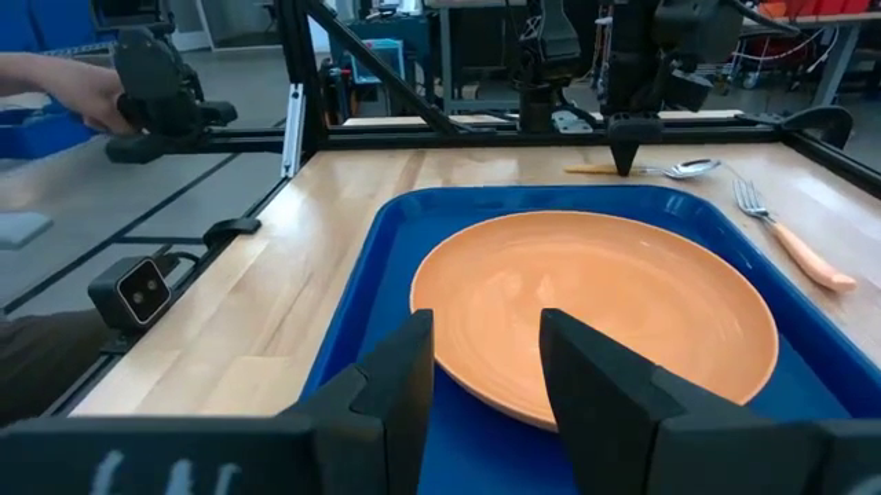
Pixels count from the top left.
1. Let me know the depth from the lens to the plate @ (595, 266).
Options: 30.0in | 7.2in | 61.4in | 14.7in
14.7in
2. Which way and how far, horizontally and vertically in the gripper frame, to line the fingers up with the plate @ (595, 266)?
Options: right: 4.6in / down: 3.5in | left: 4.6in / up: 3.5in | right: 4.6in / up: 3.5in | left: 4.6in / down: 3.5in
right: 4.6in / down: 3.5in
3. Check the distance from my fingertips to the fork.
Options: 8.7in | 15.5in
15.5in
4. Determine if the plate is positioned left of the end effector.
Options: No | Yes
No
